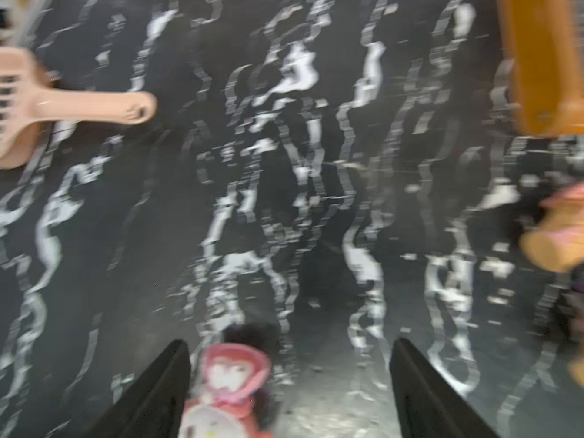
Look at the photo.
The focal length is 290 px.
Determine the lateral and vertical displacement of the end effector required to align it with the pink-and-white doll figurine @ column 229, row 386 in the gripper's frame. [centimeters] left by 3.2, down by 6.3
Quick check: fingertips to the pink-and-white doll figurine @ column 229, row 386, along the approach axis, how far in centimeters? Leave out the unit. 2.8
